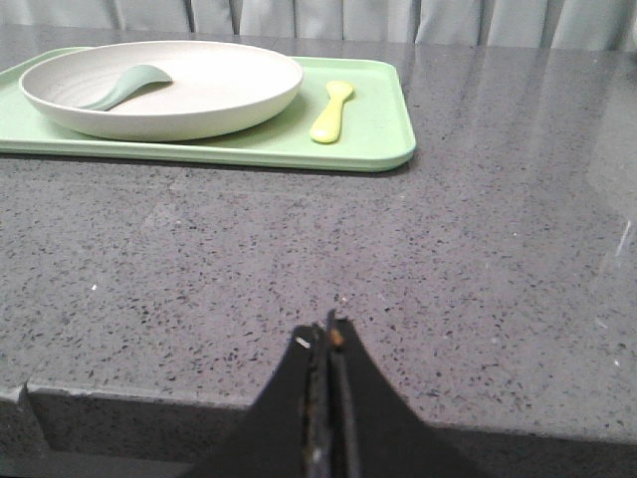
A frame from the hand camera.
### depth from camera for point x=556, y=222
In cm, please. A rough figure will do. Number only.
29

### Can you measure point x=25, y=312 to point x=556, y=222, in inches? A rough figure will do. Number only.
11

